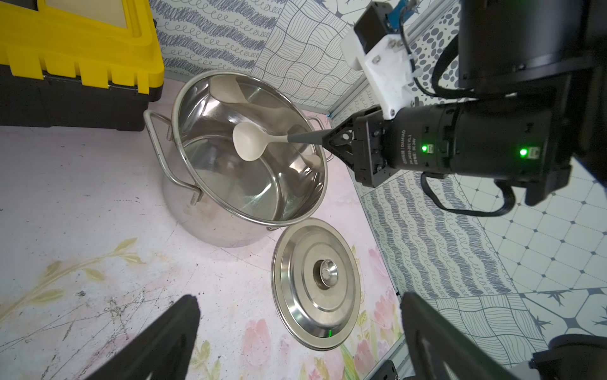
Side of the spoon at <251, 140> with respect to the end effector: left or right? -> Left.
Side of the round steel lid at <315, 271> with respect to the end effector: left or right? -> Right.
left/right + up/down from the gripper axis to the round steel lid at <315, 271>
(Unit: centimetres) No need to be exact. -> Right 4 centimetres / down 30 centimetres.
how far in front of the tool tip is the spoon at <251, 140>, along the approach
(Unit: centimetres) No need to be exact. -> 37 centimetres.
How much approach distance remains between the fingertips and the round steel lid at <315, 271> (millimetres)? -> 290 millimetres.
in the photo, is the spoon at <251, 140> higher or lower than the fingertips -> Higher.
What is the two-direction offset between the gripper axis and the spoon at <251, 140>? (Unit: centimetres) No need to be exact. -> Left 10 centimetres / down 3 centimetres.
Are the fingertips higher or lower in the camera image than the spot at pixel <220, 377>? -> Higher.
